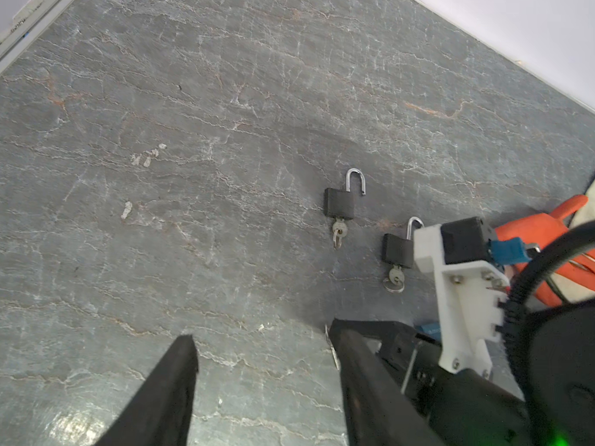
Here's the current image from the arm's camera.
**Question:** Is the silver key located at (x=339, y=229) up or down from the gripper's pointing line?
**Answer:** Down.

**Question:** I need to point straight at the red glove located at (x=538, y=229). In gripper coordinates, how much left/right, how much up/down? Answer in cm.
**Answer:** 33 cm to the right / 11 cm down.

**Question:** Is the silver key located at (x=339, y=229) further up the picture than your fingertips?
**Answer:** Yes.

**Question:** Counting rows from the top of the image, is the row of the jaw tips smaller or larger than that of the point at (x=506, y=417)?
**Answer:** Smaller.

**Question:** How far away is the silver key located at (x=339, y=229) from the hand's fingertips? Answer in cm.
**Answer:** 23 cm.

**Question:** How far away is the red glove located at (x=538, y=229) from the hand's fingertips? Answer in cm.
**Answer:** 41 cm.

